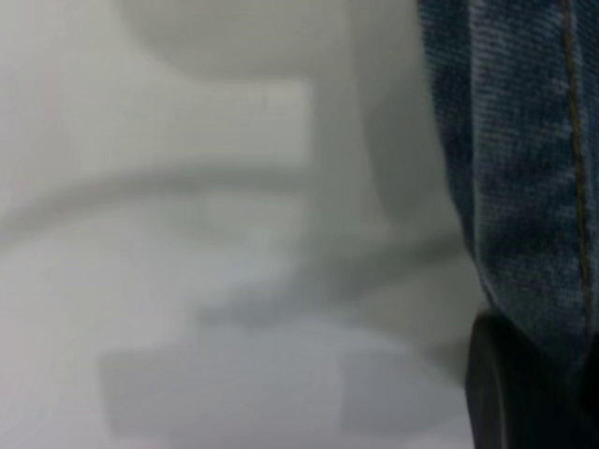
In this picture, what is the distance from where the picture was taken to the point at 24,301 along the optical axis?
11.4cm

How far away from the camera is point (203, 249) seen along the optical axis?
112mm

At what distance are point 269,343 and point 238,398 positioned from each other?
0.01 metres

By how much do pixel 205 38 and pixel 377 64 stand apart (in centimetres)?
3.1

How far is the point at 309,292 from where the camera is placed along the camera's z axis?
11.5cm

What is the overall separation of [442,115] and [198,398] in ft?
0.25

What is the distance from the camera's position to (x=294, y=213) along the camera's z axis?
0.11 metres

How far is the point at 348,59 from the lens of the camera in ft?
0.34

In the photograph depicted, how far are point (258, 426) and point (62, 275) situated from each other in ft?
0.17

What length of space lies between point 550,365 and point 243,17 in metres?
0.08

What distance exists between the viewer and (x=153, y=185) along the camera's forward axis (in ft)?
0.36

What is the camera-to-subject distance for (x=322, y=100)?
0.10 m

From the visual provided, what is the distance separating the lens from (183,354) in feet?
0.39

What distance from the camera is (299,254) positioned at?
0.371ft

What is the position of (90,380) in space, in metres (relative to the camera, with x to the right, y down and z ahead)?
(-0.045, 0.031, 0.120)

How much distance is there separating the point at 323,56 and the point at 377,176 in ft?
0.08

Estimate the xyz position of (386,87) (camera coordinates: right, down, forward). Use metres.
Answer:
(0.014, -0.026, 0.104)

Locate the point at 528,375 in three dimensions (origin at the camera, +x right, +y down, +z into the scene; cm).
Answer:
(3.9, 2.5, 10.1)
